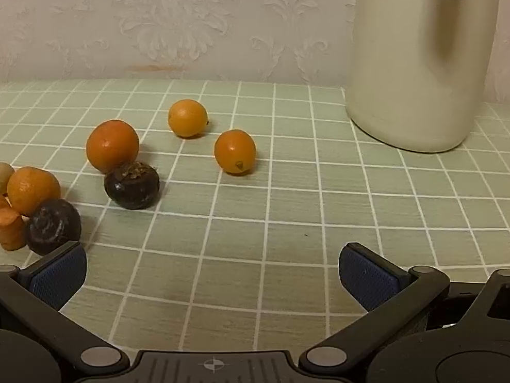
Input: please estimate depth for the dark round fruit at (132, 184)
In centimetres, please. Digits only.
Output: 26.0
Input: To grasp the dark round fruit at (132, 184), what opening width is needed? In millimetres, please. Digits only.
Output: 38
